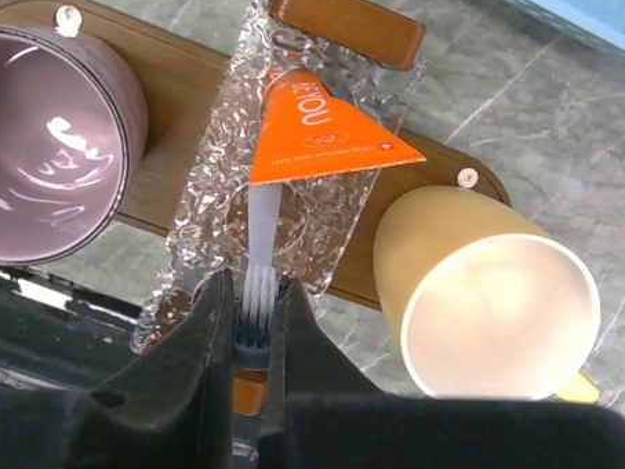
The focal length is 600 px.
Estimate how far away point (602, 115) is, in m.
0.345
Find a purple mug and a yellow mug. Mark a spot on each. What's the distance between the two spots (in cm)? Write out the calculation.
Purple mug: pixel (10, 113), depth ≈ 27.7 cm
Yellow mug: pixel (484, 288), depth ≈ 28.3 cm
Offset in the image plane ≈ 23.7 cm
Depth offset = 28.3 - 27.7 = 0.6 cm
Total distance = √(offset in the image plane² + depth offset²) = √(23.7² + 0.6²) = 23.7 cm
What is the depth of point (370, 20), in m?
0.225
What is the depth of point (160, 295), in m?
0.272
